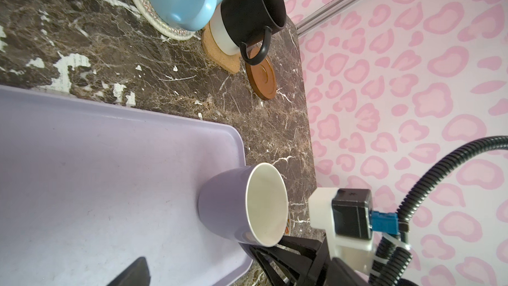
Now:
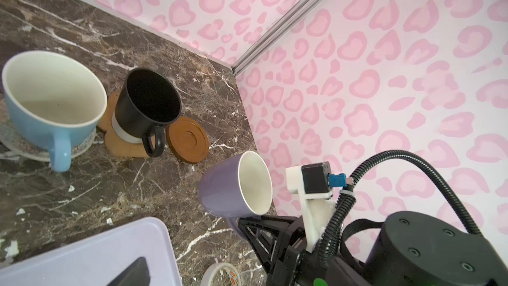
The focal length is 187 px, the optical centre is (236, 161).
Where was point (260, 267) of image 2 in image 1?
[300, 221]
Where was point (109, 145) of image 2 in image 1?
[206, 44]
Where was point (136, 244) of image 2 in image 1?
[218, 147]
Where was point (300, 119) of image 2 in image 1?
[360, 92]
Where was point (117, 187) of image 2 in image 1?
[207, 88]
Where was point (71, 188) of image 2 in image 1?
[175, 69]
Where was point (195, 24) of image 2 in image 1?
out of view
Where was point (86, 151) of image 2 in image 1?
[188, 40]
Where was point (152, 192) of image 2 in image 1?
[232, 107]
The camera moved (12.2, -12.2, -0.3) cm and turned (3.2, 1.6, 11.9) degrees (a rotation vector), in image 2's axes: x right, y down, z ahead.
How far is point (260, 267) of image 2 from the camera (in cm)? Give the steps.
Match in image 1: (300, 221)
Lens distortion: small, but non-square pixels can throw off triangulation
Estimated depth ~ 49.6 cm
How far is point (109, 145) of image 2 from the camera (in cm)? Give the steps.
Match in image 1: (206, 44)
Lens distortion: small, but non-square pixels can throw off triangulation
Estimated depth ~ 31.6 cm
